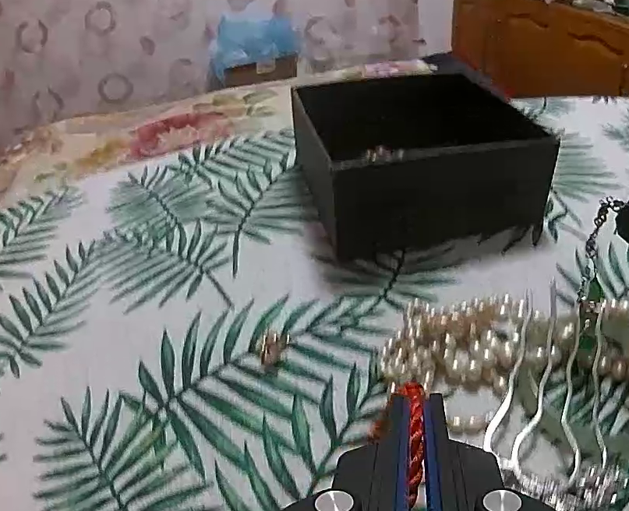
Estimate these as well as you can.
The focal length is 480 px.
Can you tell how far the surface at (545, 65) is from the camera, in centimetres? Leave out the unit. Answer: 160.7
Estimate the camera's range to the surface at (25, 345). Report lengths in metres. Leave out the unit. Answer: 0.230
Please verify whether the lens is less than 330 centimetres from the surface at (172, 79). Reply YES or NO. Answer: YES
